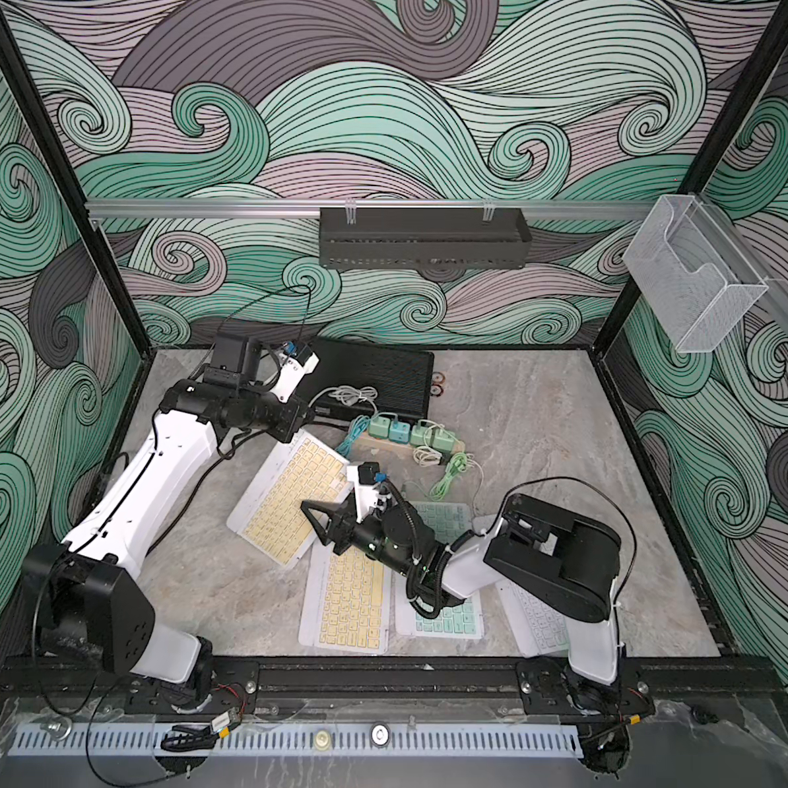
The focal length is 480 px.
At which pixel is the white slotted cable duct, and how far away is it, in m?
(24, 738), 0.710 m
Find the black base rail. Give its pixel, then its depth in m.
(61, 680), 0.762 m
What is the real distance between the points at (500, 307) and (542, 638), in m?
0.738
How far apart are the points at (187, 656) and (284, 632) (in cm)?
21.4
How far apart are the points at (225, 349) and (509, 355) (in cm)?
83.3
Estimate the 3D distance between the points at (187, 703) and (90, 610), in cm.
38.0
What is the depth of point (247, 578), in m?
0.865
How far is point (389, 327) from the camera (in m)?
1.230
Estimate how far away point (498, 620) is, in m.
0.817
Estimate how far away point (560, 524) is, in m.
0.531
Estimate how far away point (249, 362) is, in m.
0.644
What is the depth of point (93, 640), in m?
0.421
